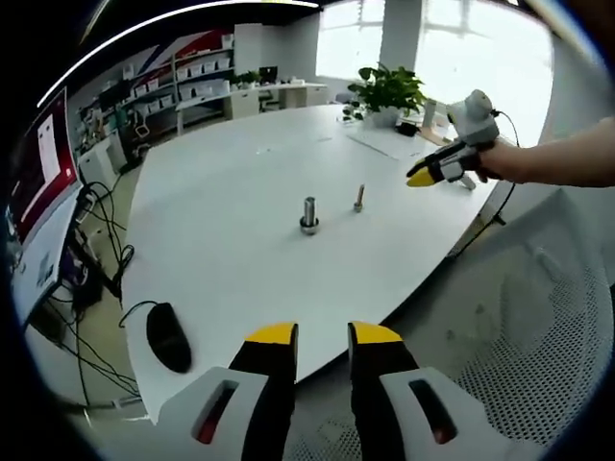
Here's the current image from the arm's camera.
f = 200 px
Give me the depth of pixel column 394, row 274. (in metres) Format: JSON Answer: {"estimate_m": 0.318}
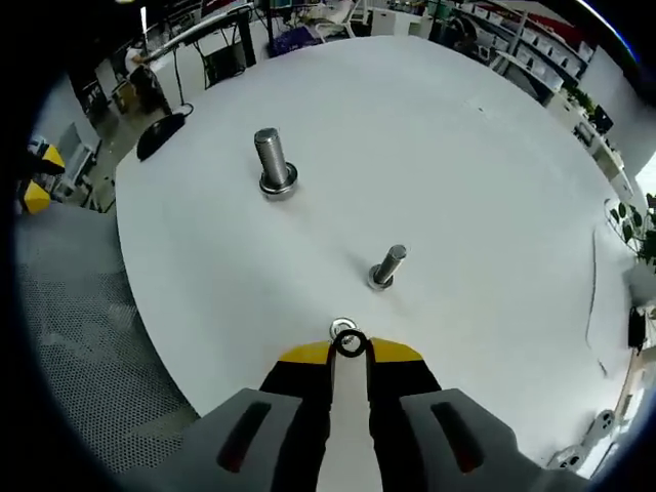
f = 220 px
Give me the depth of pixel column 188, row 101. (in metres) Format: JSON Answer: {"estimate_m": 0.310}
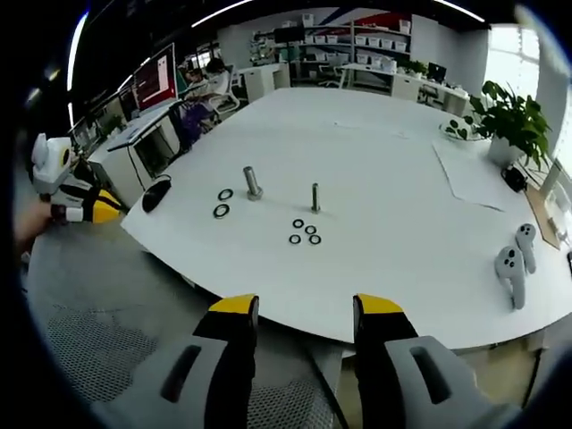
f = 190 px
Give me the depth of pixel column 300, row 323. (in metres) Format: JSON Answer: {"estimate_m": 0.213}
